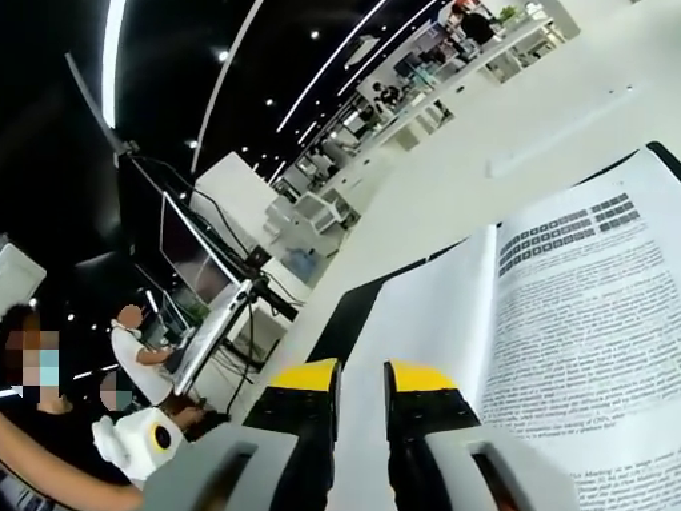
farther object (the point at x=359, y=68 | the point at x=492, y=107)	point at x=359, y=68
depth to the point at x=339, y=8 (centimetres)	303.8
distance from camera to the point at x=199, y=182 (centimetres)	431.2
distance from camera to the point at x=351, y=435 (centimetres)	20.9
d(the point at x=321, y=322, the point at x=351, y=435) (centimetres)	26.6
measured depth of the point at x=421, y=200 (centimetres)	51.8
